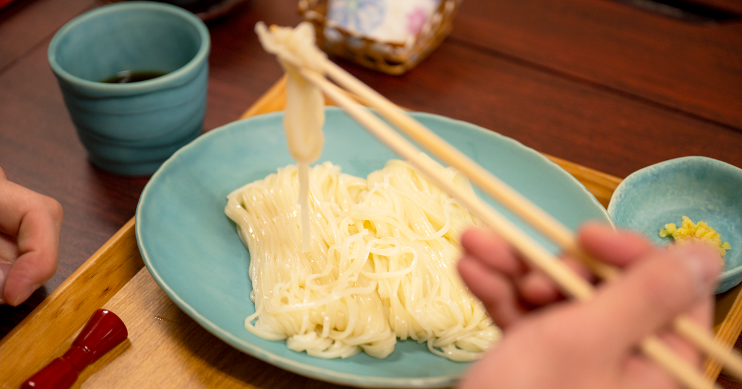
camera to the dark dipping sauce distance pls
(1) 0.810m
(2) 0.375m
(3) 3.780m
(4) 1.750m
(2) 0.375m
Give me the depth of the spot at pixel <139, 323>.
(1) 0.277m
(2) 0.079m
(3) 0.148m
(1) 0.277m
the depth at the grated yellow ginger?
(1) 0.313m
(2) 0.550m
(3) 0.967m
(4) 1.697m
(1) 0.313m
From where this photo was taken, how far away is the spot at pixel <280, 210>?
(1) 0.199m
(2) 0.317m
(2) 0.317m
Need depth of the white udon noodle near <360, 262> from the camera.
(1) 0.291m
(2) 0.464m
(1) 0.291m
What's the z-distance of the spot at pixel <707, 179> from the camera?
(1) 0.340m
(2) 0.549m
(1) 0.340m
What's the distance to the spot at pixel <663, 271> from the camera position?
(1) 0.180m
(2) 0.336m
(1) 0.180m
